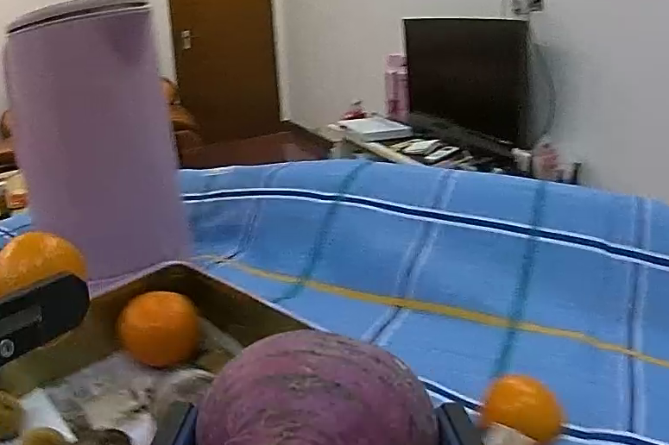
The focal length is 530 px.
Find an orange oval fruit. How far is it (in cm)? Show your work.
Location: (160, 332)
Edge pixels: (158, 291), (158, 367)
Span in pixels = 367 - 291 = 76 px
Real span ≈ 4.4 cm
Distance = focal length × real span / span in pixels = 530 × 4.4 / 76 = 30.7 cm
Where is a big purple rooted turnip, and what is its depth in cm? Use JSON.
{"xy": [314, 429], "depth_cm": 9.2}
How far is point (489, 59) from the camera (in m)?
1.667
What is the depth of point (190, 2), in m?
3.813
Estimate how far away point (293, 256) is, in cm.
41.1
